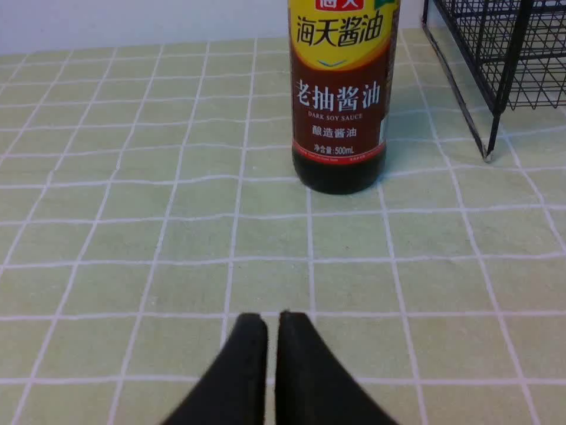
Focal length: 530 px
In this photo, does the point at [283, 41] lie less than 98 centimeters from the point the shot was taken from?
Yes.
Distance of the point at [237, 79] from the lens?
The camera is 0.49 meters from the point at [237, 79].
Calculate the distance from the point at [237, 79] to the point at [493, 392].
0.34 meters or so.
